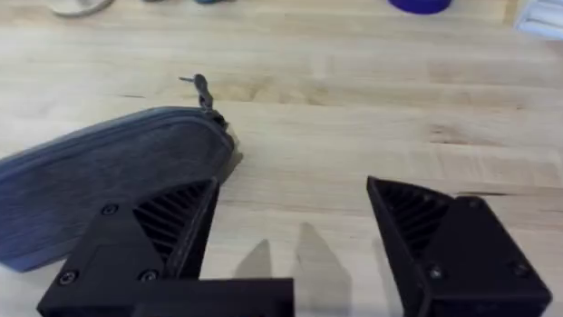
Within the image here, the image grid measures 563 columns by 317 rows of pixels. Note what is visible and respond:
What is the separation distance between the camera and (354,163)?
0.344 metres

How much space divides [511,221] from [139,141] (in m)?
0.340

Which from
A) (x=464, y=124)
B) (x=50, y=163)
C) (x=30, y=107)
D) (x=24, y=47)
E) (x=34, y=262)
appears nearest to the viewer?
(x=50, y=163)

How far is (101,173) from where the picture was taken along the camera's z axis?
28.0 centimetres

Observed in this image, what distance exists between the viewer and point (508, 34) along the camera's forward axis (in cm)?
44.5

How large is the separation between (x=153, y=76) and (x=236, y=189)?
205 millimetres

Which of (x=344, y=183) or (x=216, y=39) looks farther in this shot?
(x=216, y=39)

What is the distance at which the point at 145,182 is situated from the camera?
0.293 meters

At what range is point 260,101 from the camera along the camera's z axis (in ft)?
1.310

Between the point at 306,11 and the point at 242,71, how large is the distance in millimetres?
154

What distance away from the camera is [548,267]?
0.914ft

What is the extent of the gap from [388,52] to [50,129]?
427 millimetres

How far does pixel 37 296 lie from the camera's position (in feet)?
0.958

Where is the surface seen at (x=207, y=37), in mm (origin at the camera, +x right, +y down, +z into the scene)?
(-105, -171, 471)

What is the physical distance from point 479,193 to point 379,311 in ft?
0.502

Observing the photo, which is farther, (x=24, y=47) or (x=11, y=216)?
(x=24, y=47)

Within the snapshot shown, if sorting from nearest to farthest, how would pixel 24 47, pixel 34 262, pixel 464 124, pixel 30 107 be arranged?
pixel 34 262 < pixel 464 124 < pixel 30 107 < pixel 24 47

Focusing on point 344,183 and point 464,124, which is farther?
point 464,124

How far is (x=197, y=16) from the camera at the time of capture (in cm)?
50.0

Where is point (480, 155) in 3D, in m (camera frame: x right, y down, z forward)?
(0.207, -0.003, 0.342)

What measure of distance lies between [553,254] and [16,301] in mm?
466

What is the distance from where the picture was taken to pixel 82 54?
1.521 feet

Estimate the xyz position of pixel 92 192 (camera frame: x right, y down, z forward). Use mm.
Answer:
(-161, 29, 286)
